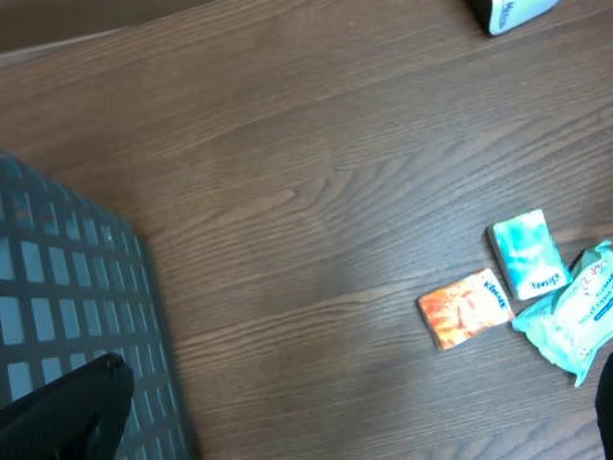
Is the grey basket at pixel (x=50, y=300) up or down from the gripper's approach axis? Move down.
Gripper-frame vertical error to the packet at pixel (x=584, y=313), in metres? The gripper should go 0.16 m down.
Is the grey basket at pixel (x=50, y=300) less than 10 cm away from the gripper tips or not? No.
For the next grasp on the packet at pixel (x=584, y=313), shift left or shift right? Pretty sure it's right.
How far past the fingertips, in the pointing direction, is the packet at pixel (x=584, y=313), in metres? Approximately 0.23 m.
